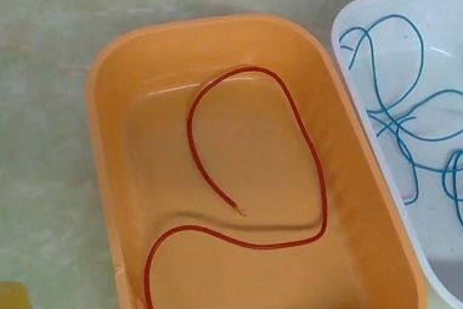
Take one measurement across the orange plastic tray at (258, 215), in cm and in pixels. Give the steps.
Real size ≈ 16.3 cm
Edges: (109, 242), (388, 193)
Size in pixels = √((388 − 109)² + (242 − 193)²) = 283 px
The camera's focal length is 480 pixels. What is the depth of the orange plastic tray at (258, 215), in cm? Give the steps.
Distance = focal length × real size ÷ size in pixels = 480 × 16.3 ÷ 283 = 27.6 cm
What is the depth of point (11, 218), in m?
0.310
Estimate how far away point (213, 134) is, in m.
0.357
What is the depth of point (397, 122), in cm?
38.7
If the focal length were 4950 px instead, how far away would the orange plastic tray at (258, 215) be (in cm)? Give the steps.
Distance = focal length × real size ÷ size in pixels = 4950 × 16.3 ÷ 283 = 285.1 cm
